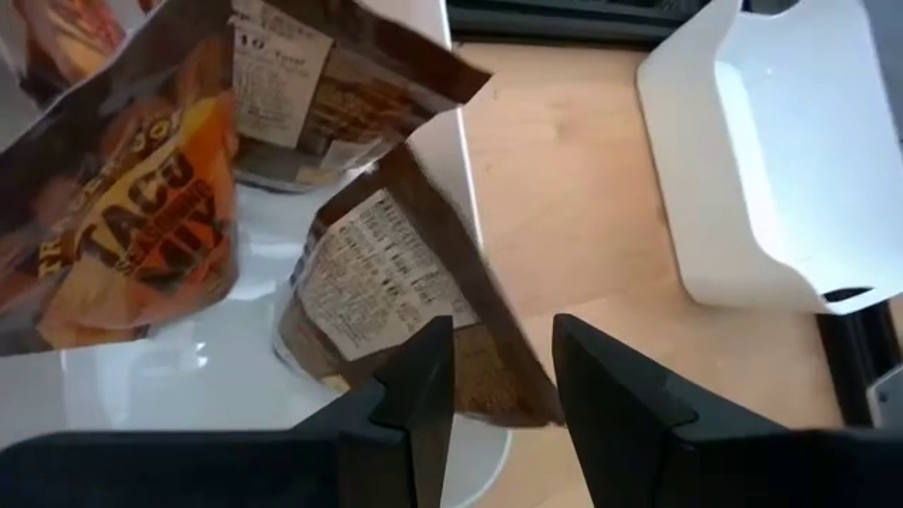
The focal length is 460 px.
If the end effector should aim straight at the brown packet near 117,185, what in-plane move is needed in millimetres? left: 80 mm, up: 37 mm
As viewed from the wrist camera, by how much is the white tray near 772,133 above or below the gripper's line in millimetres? up: 27 mm
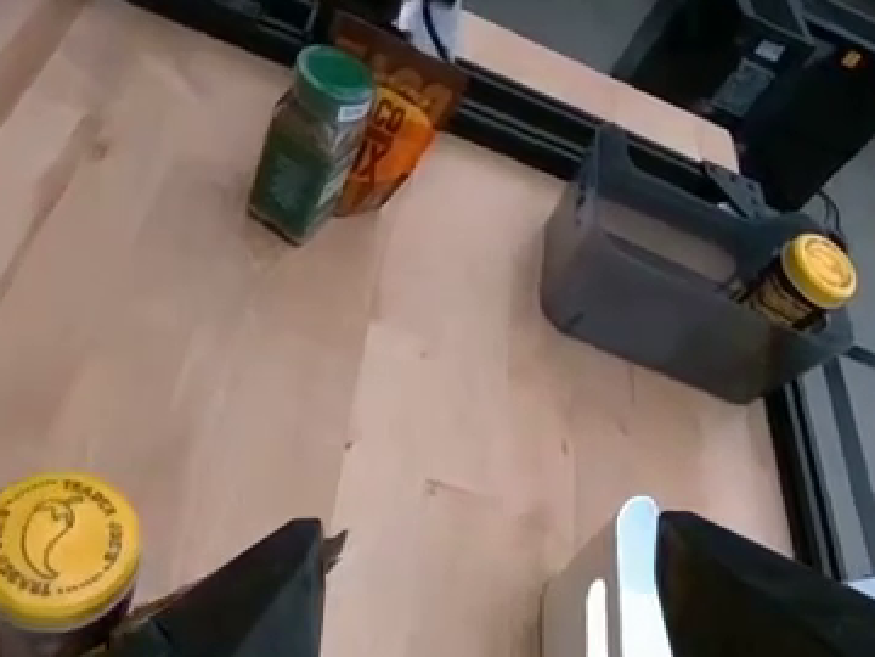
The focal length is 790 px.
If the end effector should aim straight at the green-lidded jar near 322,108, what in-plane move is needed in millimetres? left: 55 mm, up: 59 mm
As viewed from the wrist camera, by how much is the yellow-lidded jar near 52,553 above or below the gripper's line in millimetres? down: 66 mm
